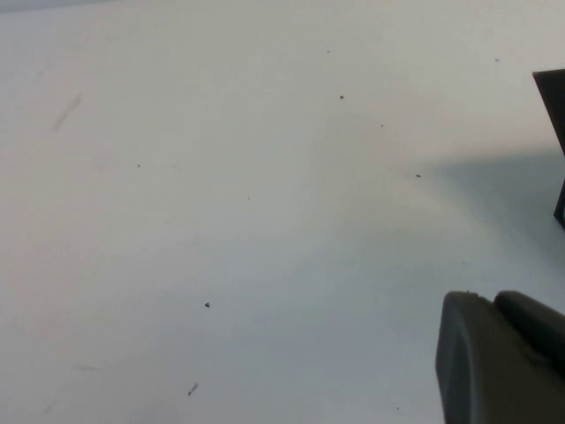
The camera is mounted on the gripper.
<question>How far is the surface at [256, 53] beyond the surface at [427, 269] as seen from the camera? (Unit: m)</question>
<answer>The depth gap between the surface at [427, 269] and the farther surface at [256, 53] is 0.172 m.</answer>
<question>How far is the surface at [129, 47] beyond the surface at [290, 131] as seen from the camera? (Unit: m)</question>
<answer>The depth gap between the surface at [290, 131] and the farther surface at [129, 47] is 0.106 m.</answer>
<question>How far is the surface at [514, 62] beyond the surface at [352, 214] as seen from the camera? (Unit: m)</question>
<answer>The depth gap between the surface at [352, 214] and the farther surface at [514, 62] is 0.090 m.</answer>
